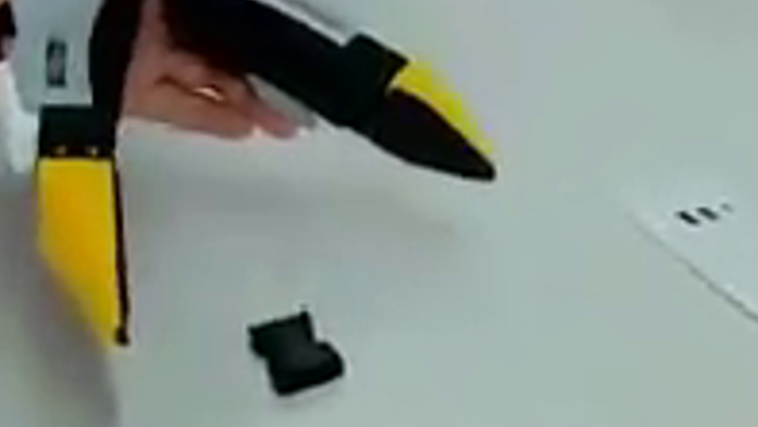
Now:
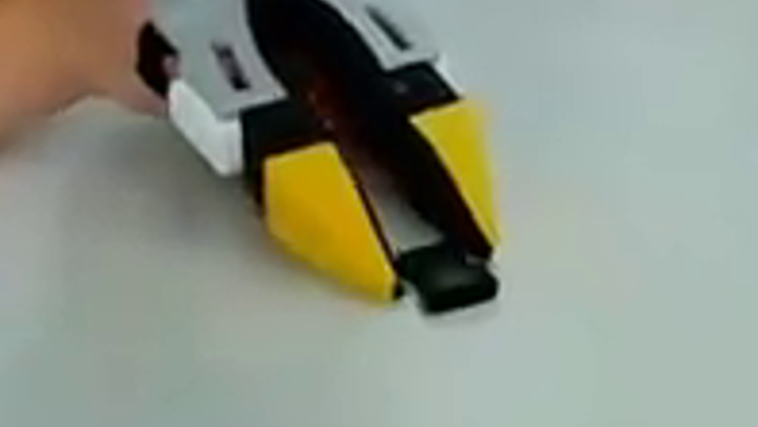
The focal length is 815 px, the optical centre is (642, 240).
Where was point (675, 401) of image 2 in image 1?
out of view
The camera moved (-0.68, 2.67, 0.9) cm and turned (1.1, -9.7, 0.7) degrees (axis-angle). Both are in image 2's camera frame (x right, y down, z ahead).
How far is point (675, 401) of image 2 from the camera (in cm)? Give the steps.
Match in image 1: out of view, so can't triangulate
Depth by eye ≈ 17.6 cm
